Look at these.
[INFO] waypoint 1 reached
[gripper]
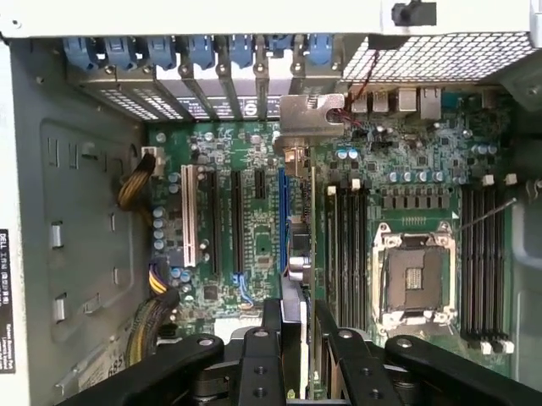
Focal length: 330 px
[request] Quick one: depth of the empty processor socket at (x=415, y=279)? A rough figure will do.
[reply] 298 mm
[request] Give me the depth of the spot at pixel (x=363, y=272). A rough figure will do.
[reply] 293 mm
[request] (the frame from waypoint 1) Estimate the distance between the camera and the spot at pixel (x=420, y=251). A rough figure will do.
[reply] 295 mm
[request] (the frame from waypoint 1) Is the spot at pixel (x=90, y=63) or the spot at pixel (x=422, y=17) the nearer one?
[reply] the spot at pixel (x=422, y=17)
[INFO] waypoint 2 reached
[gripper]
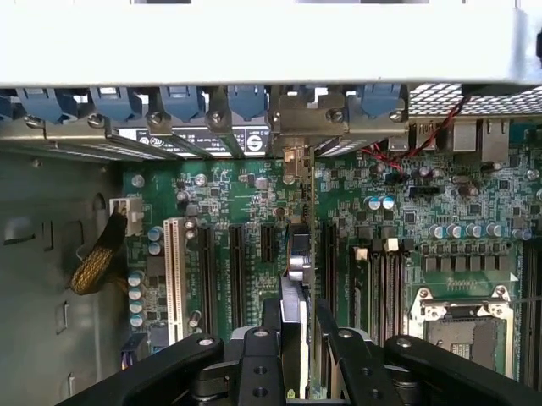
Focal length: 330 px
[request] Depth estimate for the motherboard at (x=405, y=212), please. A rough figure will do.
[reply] 227 mm
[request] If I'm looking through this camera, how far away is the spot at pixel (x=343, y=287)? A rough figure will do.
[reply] 229 mm
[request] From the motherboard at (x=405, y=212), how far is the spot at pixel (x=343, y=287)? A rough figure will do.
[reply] 67 mm
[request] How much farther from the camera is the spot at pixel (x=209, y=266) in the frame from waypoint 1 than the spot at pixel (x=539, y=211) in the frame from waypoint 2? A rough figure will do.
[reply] 62 mm
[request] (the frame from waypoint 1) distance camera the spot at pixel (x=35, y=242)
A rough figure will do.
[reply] 155 mm
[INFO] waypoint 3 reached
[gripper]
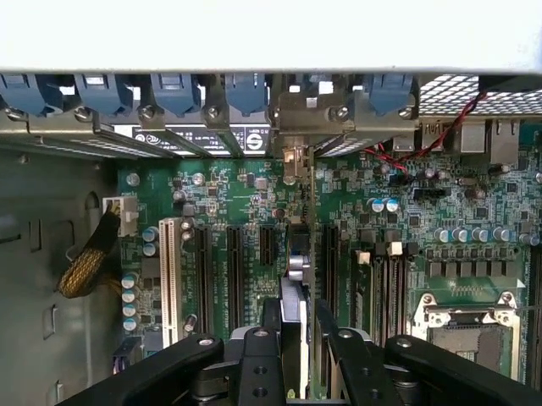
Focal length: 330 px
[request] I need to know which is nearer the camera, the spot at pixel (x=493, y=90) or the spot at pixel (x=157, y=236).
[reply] the spot at pixel (x=493, y=90)
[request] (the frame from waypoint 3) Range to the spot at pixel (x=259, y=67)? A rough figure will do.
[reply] 63 mm
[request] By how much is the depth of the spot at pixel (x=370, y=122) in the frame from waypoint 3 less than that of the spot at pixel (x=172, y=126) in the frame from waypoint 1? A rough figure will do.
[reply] 183 mm
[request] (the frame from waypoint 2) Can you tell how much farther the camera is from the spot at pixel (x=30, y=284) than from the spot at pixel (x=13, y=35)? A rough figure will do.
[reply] 76 mm
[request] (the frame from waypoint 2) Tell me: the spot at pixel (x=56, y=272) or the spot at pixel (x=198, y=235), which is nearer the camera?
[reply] the spot at pixel (x=56, y=272)
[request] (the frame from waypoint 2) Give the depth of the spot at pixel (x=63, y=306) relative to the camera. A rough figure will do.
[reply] 166 mm
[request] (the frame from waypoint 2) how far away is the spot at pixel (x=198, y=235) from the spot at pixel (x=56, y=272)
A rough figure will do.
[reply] 82 mm
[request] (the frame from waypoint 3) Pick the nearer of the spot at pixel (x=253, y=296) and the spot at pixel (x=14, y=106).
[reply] the spot at pixel (x=14, y=106)
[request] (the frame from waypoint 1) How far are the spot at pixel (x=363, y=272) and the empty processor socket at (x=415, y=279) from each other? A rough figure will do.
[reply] 49 mm
